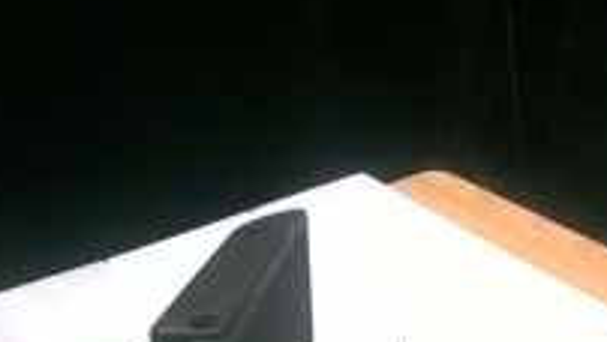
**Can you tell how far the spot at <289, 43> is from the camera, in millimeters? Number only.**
1093

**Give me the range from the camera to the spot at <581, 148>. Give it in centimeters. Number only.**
155

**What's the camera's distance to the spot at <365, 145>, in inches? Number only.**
50

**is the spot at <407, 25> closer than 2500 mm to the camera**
yes

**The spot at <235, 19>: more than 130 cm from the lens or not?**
no

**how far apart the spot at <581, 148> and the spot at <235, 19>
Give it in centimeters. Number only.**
96

